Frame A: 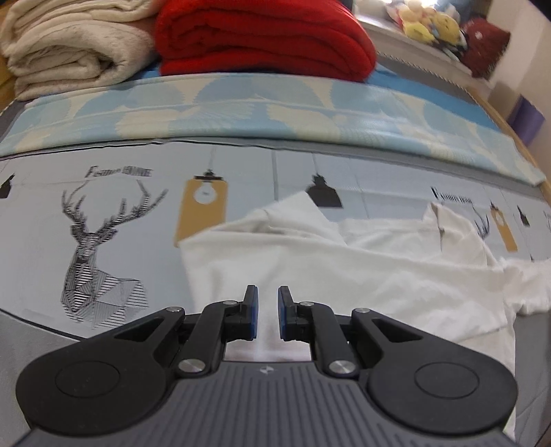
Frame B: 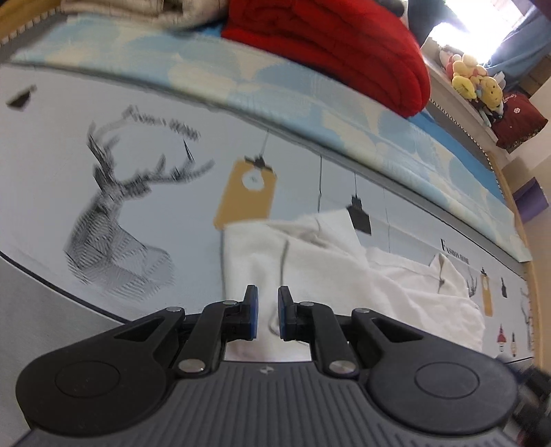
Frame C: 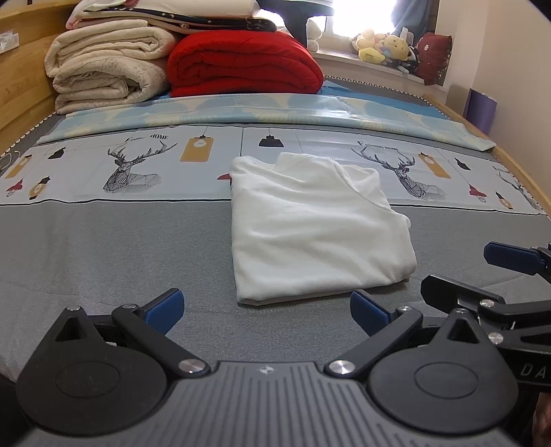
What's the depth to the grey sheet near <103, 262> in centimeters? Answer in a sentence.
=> The camera is 31.4 cm from the grey sheet near <103, 262>.
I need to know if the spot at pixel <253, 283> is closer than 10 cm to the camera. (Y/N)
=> N
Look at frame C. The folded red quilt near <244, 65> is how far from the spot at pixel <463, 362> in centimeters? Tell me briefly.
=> Around 96.9 cm, point to point.
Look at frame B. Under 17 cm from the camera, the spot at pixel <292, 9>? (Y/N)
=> N
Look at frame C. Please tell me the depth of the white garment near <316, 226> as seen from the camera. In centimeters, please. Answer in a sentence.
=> The depth is 32.8 cm.
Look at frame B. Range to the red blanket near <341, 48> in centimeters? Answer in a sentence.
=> The depth is 48.4 cm.
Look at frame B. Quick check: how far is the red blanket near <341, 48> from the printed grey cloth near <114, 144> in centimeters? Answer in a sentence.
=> It's about 53.7 cm.
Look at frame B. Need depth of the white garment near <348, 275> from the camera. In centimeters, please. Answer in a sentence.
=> I'd say 28.7 cm.
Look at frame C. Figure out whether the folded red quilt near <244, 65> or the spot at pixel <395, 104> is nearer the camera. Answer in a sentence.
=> The folded red quilt near <244, 65> is closer.
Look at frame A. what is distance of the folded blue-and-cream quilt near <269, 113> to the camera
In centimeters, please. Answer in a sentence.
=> That's 46.2 cm.
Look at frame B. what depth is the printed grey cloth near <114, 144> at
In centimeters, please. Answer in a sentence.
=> The camera is 28.0 cm from the printed grey cloth near <114, 144>.
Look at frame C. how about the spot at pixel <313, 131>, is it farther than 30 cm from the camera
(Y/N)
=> Y
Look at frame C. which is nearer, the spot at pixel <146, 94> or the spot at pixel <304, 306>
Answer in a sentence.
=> I'd say the spot at pixel <304, 306>.
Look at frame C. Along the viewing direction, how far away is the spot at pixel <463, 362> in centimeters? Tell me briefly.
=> Approximately 4.9 cm.
